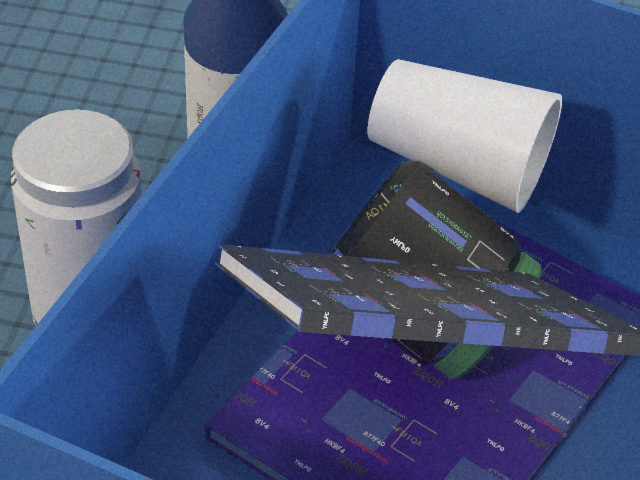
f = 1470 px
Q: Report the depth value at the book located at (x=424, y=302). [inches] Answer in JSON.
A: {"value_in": 26.0}
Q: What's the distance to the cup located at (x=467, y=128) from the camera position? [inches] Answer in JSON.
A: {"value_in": 31.1}
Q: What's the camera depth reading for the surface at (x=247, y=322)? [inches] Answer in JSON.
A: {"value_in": 34.5}
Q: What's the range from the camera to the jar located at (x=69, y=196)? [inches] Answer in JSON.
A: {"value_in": 30.0}
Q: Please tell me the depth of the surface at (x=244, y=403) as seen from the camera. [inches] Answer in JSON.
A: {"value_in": 32.2}
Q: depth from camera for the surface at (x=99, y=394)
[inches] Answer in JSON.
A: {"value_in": 29.0}
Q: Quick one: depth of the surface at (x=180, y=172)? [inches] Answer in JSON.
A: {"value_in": 28.9}
